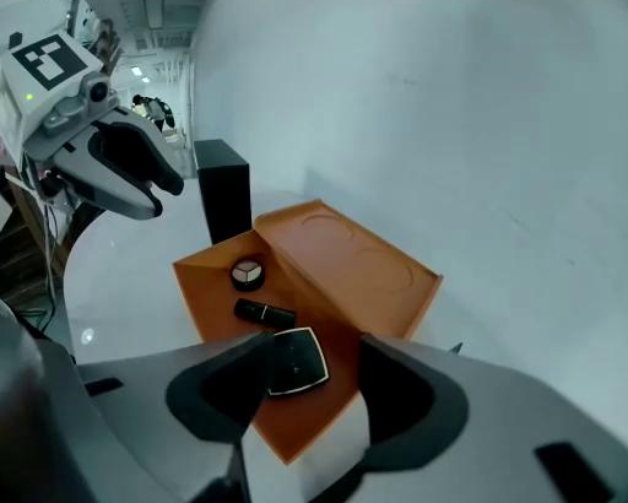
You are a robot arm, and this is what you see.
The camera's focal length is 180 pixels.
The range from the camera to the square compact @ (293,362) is 17 cm.
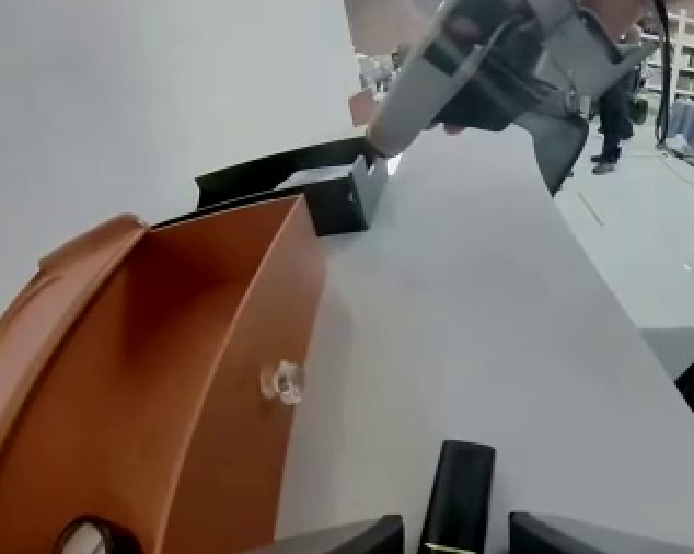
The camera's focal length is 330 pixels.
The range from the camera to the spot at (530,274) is 18 cm.
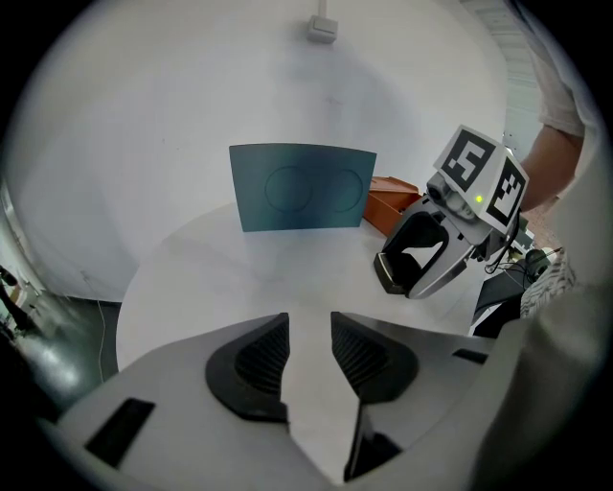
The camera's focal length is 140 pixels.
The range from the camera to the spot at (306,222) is 27 cm.
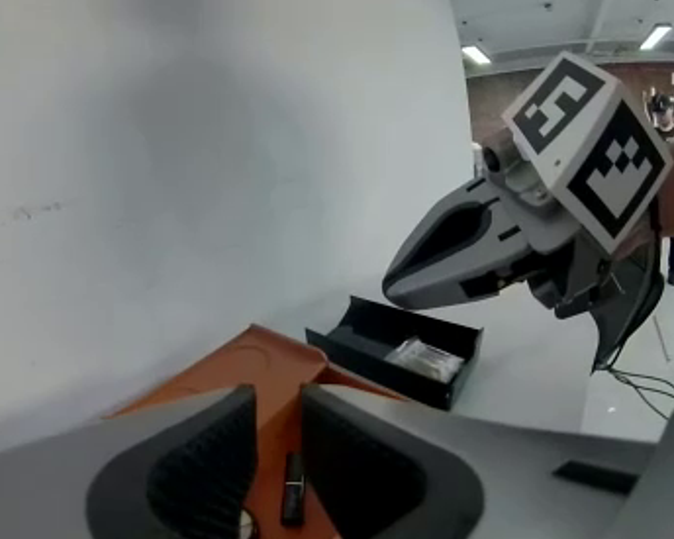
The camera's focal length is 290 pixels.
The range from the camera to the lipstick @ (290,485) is 25 cm.
